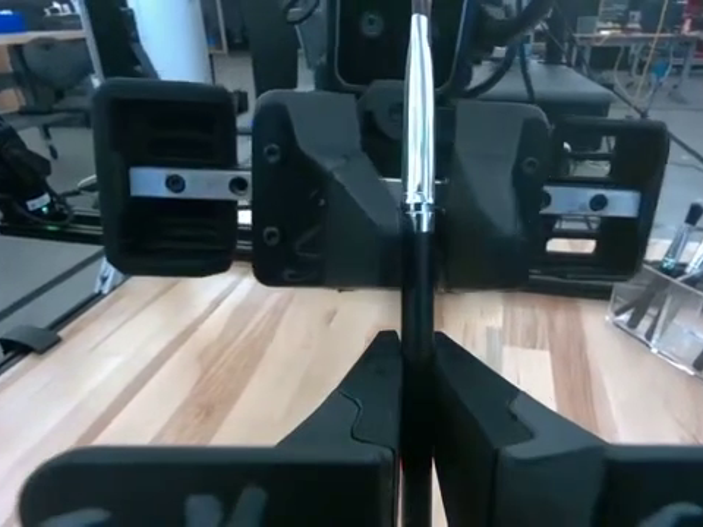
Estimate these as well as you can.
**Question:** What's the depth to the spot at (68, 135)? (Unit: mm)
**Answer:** 4015 mm

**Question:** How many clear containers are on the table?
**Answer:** Just one

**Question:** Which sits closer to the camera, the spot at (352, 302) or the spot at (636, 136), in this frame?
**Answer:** the spot at (636, 136)

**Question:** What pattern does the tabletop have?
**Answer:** It has wood grain in strips of pale and darker tan.

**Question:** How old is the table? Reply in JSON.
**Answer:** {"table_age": null, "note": "can't tell from the photo"}

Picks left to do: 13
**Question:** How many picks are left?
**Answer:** 13 picks

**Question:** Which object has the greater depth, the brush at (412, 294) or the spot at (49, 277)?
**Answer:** the spot at (49, 277)

